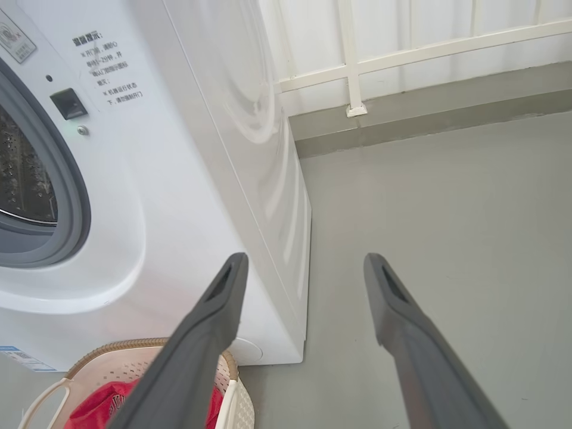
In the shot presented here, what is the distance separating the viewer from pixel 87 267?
1.311 feet

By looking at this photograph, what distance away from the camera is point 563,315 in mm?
460

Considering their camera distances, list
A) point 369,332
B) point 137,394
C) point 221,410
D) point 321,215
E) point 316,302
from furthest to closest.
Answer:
1. point 321,215
2. point 316,302
3. point 369,332
4. point 221,410
5. point 137,394

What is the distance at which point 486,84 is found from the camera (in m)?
1.104

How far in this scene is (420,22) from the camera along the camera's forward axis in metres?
1.053

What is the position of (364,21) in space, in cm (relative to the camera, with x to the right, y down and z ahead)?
(28.0, -68.8, 108.0)

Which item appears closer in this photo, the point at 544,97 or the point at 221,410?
the point at 221,410

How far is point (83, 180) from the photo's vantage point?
12.34 inches

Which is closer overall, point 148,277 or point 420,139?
point 148,277

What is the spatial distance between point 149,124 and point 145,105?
1.6cm

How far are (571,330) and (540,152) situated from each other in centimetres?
60.8

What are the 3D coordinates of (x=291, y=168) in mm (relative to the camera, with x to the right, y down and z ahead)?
(10, -99, 657)

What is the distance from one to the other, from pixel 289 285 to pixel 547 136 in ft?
3.203

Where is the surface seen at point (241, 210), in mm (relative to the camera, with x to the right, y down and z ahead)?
(-51, -4, 333)

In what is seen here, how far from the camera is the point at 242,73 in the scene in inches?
16.07

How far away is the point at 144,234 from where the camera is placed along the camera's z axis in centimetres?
32.4

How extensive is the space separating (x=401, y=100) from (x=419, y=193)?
53.0 centimetres

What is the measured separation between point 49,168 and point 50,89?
8.4 centimetres

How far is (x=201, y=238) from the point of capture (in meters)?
0.320

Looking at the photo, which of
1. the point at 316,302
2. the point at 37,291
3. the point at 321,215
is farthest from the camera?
the point at 321,215

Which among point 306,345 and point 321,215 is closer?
point 306,345

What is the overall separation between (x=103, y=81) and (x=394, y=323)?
0.853 feet

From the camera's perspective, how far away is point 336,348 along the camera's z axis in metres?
0.525
